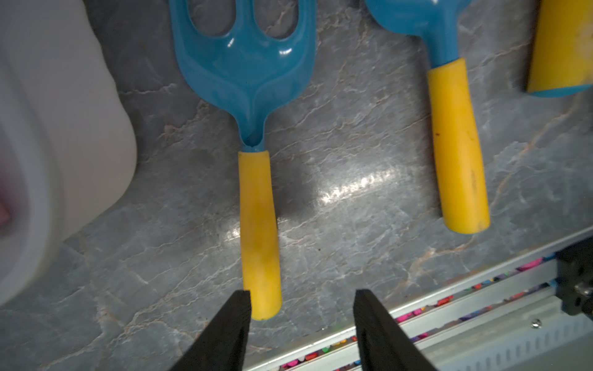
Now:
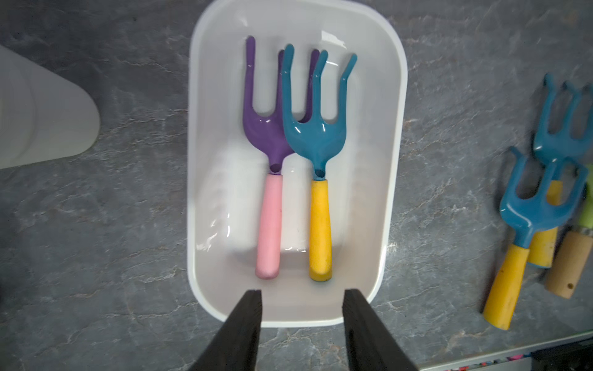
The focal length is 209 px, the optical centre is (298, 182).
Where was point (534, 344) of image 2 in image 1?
[560, 239]
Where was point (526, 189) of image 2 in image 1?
out of view
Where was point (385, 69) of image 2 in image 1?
out of view
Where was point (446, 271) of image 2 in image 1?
[377, 153]
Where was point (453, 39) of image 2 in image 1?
out of view
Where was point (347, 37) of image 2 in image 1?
out of view
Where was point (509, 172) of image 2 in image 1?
out of view
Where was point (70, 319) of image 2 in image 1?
out of view
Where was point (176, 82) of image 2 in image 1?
out of view
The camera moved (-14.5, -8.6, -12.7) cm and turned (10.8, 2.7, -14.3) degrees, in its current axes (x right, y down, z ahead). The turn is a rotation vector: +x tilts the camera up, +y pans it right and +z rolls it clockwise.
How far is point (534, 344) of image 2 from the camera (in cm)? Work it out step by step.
In image 1: (560, 239)
Lens distortion: small, but non-square pixels can throw off triangulation
Depth ≈ 30.0 cm
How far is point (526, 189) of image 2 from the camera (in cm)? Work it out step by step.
In image 1: out of view, so can't triangulate
Depth ≈ 26.7 cm
